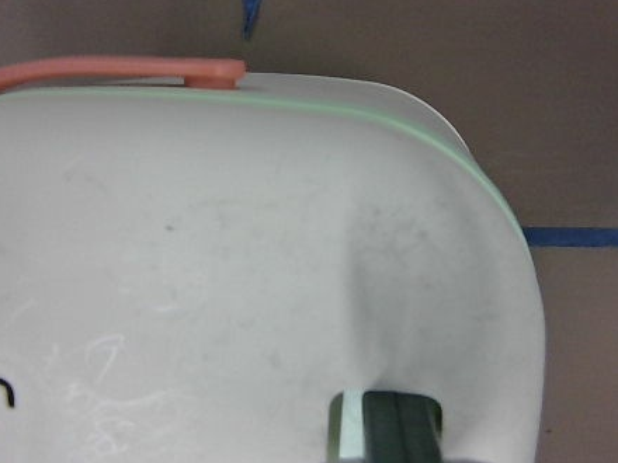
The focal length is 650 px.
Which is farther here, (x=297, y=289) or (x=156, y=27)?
(x=156, y=27)

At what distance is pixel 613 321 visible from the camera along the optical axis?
0.33m

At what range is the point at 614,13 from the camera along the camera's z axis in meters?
0.28

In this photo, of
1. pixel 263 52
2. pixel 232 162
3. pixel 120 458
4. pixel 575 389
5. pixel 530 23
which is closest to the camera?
pixel 232 162

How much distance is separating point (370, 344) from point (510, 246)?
0.04 m

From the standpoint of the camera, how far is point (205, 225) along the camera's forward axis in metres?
0.14

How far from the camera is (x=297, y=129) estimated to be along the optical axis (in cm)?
14.7

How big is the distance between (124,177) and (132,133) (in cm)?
1.0

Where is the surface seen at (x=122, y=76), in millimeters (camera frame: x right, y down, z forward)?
(-55, -46, 194)

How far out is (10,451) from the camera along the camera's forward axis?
0.17 m

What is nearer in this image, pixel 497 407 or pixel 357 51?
pixel 497 407

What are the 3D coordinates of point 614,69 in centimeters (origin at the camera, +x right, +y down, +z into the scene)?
(14.1, -7.5, 28.8)

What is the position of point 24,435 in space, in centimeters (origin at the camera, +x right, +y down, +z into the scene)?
(-6.9, 5.0, 16.7)

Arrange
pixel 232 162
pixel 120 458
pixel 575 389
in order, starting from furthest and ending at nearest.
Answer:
pixel 575 389, pixel 120 458, pixel 232 162

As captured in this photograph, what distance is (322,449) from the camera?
0.16 m

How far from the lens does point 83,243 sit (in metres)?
0.15

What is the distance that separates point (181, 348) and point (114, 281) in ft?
0.07

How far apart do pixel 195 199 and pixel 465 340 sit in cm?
6.7

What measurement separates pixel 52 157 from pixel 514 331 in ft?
0.37

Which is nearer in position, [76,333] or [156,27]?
[76,333]

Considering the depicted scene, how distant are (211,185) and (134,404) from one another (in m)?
0.06

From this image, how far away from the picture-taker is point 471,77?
29.9 cm

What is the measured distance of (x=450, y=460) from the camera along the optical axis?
0.15m
